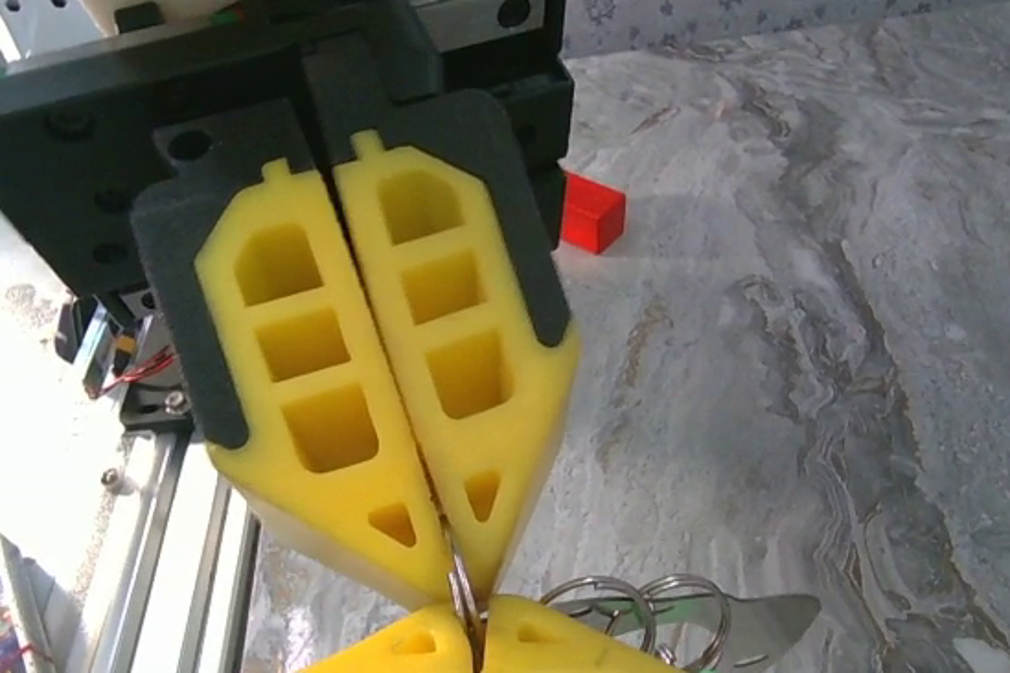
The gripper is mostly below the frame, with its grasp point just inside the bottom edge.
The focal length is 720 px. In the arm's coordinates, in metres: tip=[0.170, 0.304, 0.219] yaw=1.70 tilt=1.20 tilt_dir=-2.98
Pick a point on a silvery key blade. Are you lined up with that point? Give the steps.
Silvery key blade: at (773, 627)
Spot straight below the gripper: (477, 640)
Gap right in the image ≈ 0.102 m
Gap up in the image ≈ 0.079 m
Image right, in the arm's axes = (cos(yaw), sin(yaw)) = (cos(1.70), sin(1.70)) = (-0.129, 0.992)
Image up, in the arm's axes = (-sin(yaw), cos(yaw)) = (-0.992, -0.129)
Move = gap right * image right + gap up * image up = 0.102 * (-0.129, 0.992) + 0.079 * (-0.992, -0.129) = (-0.092, 0.091) m
Goal = tip + move = (0.170, 0.304) + (-0.092, 0.091) = (0.078, 0.395) m
Distance to move = sqrt((-0.092)^2 + 0.091^2) = 0.129 m
Lined up (within 0.02 m)? 0.129 >= 0.02, so no
